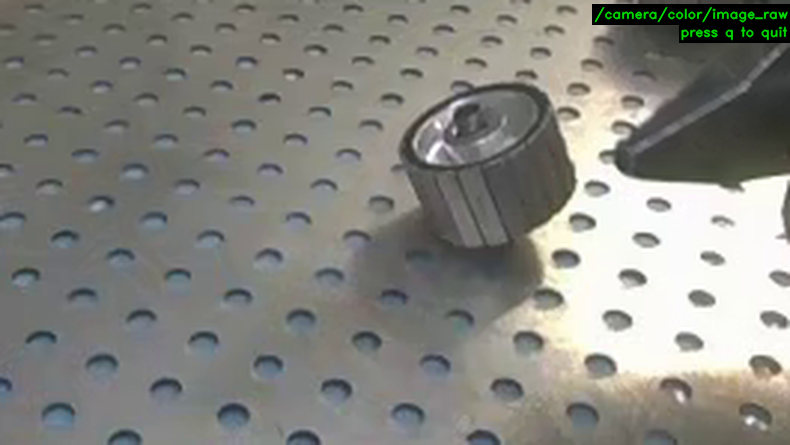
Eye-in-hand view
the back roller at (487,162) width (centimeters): 3.4
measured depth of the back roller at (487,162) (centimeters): 25.4
